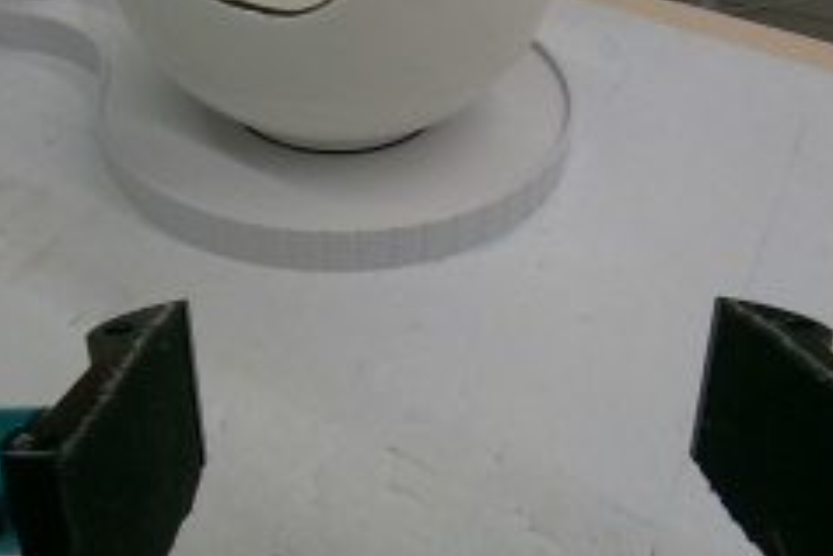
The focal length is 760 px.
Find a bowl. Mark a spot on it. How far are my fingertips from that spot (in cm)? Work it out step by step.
Where the fingertips would meet: pixel (447, 435), depth: about 11.2 cm
Bowl: pixel (330, 40), depth: about 19.0 cm
Forward = object depth - fingertip depth = 19.0 - 11.2 = 7.8 cm
Right of the fingertips: about -2.3 cm
Down from the fingertips: about -9.4 cm
Distance = sqrt(forward^2 + right^2 + down^2) = sqrt(7.8^2 + (-2.3)^2 + (-9.4)^2) = 12.4 cm
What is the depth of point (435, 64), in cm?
20.5
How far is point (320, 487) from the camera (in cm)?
17.8
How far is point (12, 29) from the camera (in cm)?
30.1
